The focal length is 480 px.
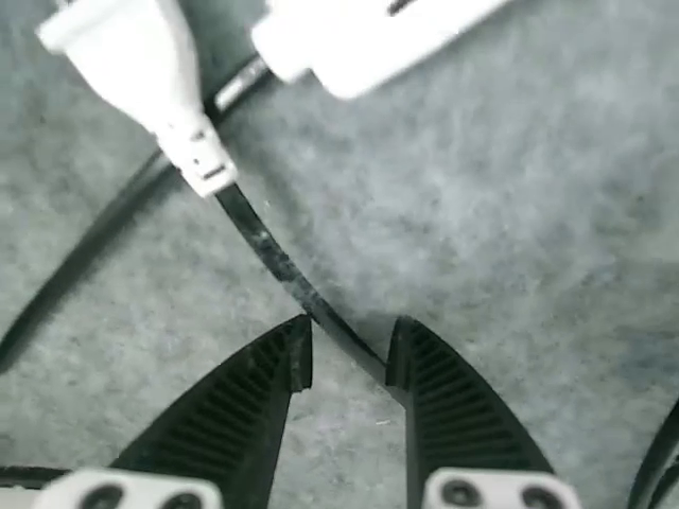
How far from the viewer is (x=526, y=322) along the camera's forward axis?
133 millimetres

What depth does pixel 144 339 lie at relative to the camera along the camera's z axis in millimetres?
142

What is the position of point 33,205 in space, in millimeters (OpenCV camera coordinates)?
(-76, -11, 122)

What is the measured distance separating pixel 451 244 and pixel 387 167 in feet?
0.087

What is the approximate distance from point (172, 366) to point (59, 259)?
44 millimetres

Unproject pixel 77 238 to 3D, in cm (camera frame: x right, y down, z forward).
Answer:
(-6.7, -0.3, 12.6)

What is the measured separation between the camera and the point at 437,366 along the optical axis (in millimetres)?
108

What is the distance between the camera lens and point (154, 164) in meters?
0.114

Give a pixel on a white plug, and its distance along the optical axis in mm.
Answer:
(138,63), 95 mm

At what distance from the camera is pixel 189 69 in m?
0.097

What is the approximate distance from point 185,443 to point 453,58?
0.301 ft

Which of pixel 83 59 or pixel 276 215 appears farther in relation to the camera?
pixel 276 215

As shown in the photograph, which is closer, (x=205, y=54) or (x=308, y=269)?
(x=205, y=54)

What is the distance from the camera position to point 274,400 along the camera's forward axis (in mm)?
103

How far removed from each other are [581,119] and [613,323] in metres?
0.059

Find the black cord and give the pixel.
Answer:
[265, 249]

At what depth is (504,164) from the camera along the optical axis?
4.40 inches

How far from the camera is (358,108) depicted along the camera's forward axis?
107 millimetres

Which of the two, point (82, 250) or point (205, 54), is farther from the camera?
point (82, 250)
